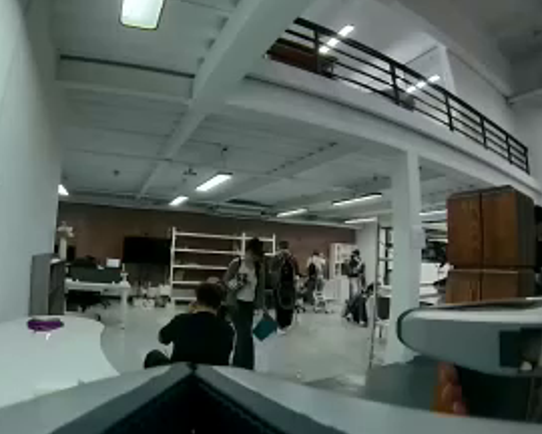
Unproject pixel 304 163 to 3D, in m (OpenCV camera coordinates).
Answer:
(0.496, -0.777, 4.528)

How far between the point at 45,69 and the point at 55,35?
1.003 ft

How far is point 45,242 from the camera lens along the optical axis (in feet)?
6.844

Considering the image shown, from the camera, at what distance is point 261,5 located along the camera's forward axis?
1.384 m

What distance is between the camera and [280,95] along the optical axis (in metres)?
2.669

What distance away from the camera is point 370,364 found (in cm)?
375.4

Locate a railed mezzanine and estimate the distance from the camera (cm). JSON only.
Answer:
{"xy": [410, 87], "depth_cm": 415.3}

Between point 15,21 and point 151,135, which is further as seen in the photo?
point 151,135

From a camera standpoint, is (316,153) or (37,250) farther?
(316,153)

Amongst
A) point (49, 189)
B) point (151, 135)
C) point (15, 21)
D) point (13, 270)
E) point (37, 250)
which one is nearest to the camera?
point (15, 21)

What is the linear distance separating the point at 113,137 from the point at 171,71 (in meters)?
1.815

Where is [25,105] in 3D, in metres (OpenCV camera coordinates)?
(-1.286, -0.629, 1.226)

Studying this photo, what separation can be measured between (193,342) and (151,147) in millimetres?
2915

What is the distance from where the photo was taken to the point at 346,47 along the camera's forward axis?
141.29 inches

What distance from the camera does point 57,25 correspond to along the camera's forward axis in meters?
1.477

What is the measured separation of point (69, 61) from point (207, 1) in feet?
4.030

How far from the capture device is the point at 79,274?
420.9cm

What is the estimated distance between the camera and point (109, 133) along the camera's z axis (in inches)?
133.23
